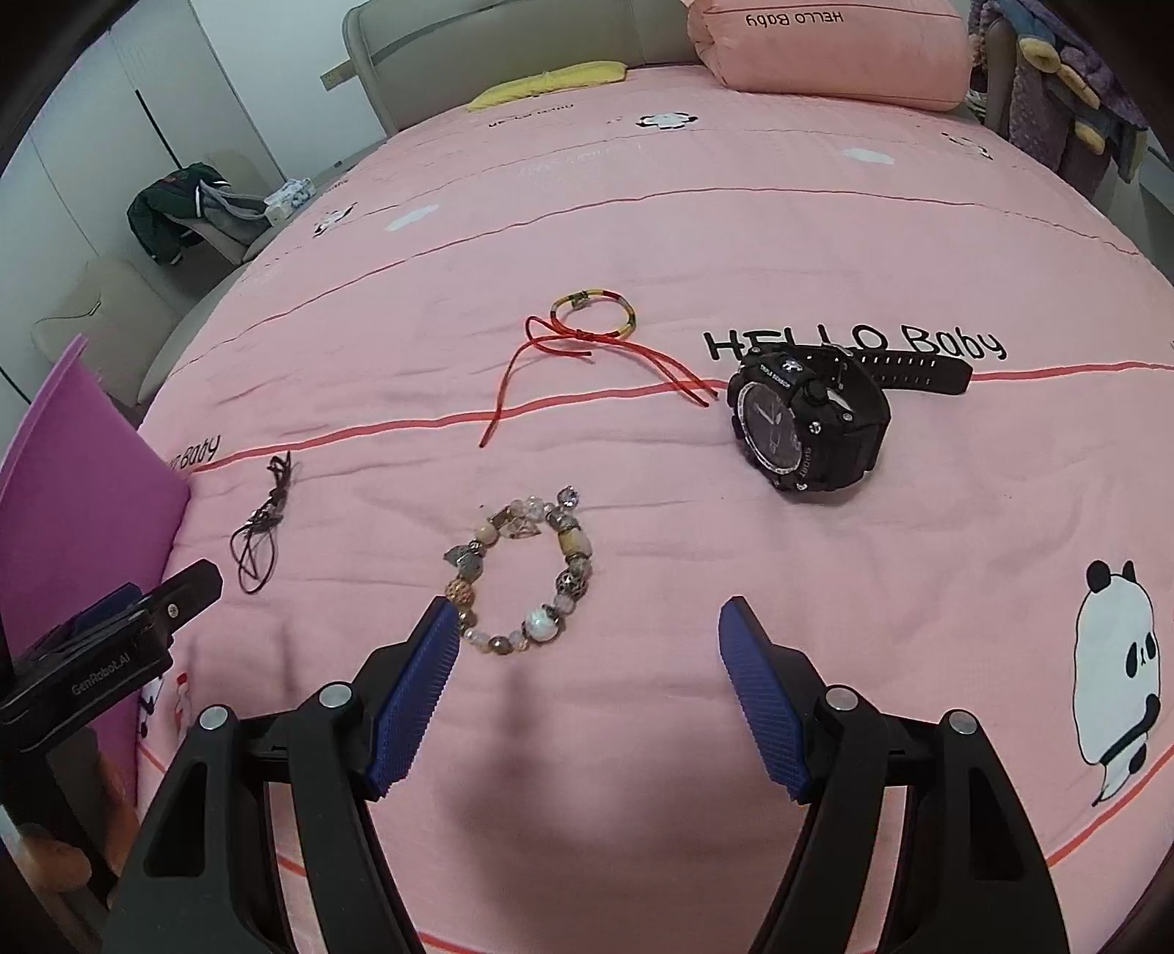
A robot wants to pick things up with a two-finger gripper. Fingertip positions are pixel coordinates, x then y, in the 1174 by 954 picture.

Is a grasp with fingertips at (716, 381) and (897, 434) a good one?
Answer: Yes

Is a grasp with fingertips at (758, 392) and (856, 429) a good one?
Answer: No

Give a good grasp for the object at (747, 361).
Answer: [[710, 380], [904, 444]]

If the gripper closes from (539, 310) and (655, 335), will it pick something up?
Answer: Yes

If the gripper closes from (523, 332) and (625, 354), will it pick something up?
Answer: No

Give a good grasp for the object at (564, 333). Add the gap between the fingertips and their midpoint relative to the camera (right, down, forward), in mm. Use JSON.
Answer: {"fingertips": [[543, 312], [646, 333]], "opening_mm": 74, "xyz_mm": [0, -102, 243]}

